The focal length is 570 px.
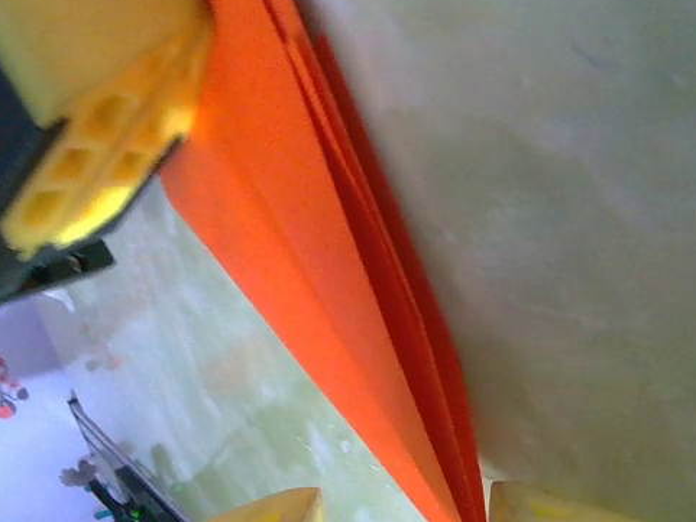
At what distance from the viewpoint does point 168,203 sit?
0.177 meters

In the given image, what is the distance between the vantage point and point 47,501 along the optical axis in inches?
26.68

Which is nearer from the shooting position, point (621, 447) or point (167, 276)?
point (621, 447)

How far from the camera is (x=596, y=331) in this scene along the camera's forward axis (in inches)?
2.75

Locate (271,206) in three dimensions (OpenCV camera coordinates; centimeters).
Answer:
(-1.5, -1.1, 11.7)

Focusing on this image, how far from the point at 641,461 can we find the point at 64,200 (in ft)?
0.373

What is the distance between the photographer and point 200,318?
0.634ft

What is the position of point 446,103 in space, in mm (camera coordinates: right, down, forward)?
(14, -22, 78)

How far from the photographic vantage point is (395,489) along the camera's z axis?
0.128 meters

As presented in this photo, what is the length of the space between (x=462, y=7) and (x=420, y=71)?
0.011 m

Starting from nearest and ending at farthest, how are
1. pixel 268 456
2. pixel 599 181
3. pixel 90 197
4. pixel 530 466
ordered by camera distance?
pixel 599 181, pixel 530 466, pixel 90 197, pixel 268 456

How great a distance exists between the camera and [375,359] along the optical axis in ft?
0.340

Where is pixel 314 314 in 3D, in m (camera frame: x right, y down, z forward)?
(-0.007, 0.011, 0.119)

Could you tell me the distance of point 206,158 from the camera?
0.137 m

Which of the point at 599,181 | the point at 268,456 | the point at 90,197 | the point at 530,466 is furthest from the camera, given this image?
the point at 268,456

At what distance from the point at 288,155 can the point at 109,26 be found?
36mm

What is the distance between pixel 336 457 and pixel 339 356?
0.045m

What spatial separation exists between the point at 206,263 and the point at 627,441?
128 millimetres

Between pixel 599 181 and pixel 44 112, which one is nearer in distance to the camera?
pixel 599 181

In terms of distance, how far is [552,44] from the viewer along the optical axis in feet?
0.205

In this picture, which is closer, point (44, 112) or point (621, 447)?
point (621, 447)

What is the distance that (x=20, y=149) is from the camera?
9.7cm

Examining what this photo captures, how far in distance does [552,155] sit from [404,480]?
7.4 centimetres
